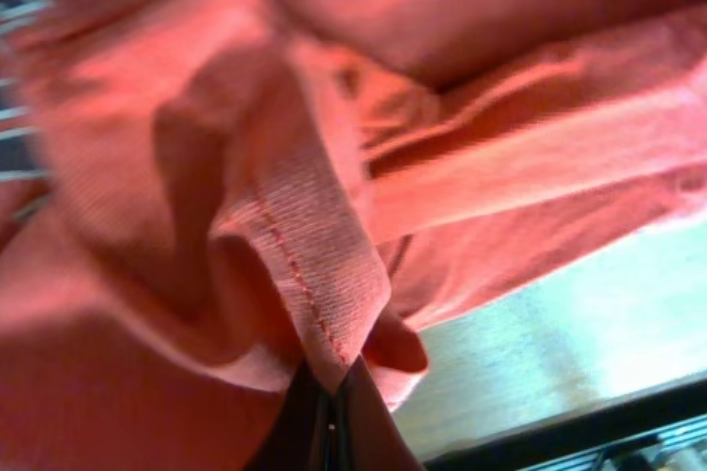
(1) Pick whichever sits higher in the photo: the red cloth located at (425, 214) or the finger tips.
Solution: the red cloth located at (425, 214)
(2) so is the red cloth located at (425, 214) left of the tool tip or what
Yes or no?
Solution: no
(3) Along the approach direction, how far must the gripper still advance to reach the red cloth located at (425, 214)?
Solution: around 4 cm
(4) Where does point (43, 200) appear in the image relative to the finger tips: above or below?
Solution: above
